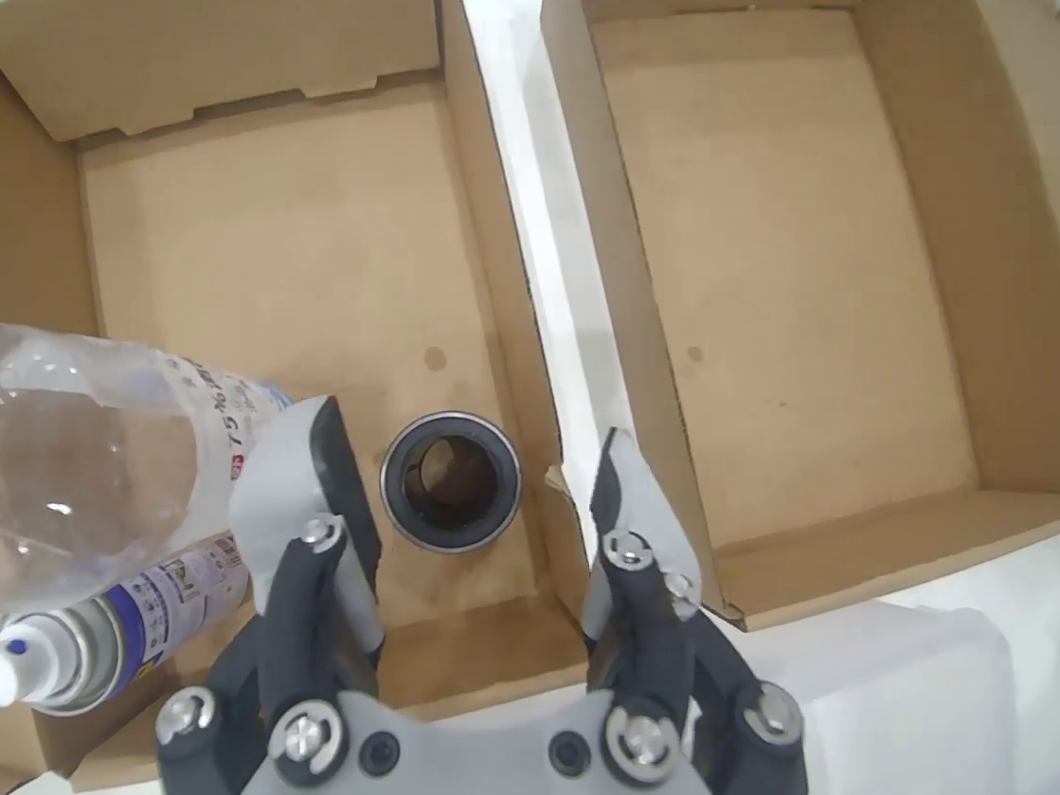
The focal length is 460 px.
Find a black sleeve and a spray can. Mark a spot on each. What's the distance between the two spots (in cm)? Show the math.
Black sleeve: at (448, 482), depth ≈ 23.0 cm
Spray can: at (56, 660), depth ≈ 11.9 cm
Offset across the image ≈ 11.2 cm
Depth offset = 23.0 − 11.9 = 11.1 cm
Straight-line distance = √(offset across the image² + depth offset²) = √(11.2² + 11.1²) = 15.8 cm
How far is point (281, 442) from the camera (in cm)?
10.2
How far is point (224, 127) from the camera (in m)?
0.23
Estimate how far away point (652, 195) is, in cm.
24.2
